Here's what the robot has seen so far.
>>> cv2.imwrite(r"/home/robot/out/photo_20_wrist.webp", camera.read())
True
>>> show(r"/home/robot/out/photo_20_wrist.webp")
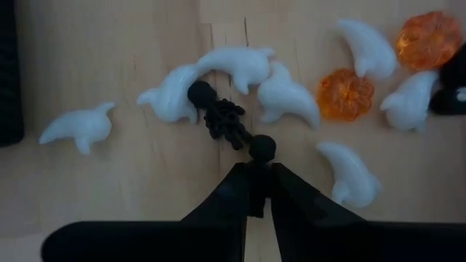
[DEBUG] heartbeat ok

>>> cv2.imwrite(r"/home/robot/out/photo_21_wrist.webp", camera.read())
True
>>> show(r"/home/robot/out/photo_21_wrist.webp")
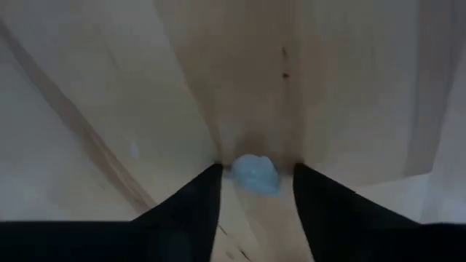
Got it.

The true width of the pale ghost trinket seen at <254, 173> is 2.1 cm.
